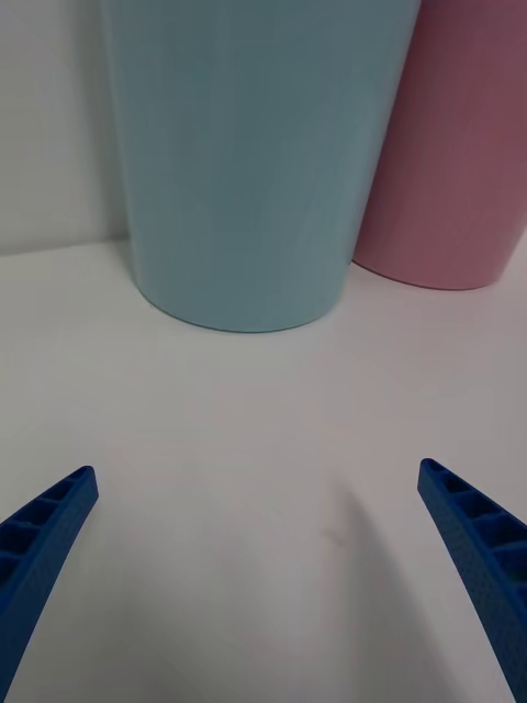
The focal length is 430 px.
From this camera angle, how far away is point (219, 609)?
0.139 m

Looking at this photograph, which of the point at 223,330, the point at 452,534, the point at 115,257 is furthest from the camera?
the point at 115,257

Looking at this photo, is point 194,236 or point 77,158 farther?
point 77,158

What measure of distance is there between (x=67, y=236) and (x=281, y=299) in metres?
0.182

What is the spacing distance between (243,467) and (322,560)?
0.050 metres

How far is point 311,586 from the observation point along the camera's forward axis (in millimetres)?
147

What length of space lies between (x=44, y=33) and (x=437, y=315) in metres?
0.297

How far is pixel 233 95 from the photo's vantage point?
17.7 cm

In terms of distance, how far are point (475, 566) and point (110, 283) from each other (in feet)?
0.866

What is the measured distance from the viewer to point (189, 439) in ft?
0.642

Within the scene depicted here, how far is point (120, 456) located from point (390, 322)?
0.190 m

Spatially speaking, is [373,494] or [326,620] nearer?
[326,620]

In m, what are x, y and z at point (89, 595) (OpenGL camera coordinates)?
(-0.056, -0.079, -0.140)

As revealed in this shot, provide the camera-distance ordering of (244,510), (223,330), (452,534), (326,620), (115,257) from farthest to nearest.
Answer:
(115,257) → (223,330) → (244,510) → (326,620) → (452,534)

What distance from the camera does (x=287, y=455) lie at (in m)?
0.192

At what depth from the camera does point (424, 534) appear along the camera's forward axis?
165mm

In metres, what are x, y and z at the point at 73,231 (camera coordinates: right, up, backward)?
(-0.142, 0.092, -0.323)

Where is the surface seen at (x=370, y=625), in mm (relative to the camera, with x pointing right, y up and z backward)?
(35, -88, -138)

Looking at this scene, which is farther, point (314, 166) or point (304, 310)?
point (304, 310)

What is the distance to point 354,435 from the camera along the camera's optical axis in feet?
0.670

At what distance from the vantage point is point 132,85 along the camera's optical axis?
0.193 m

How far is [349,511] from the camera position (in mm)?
172

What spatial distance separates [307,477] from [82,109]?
26.8 centimetres
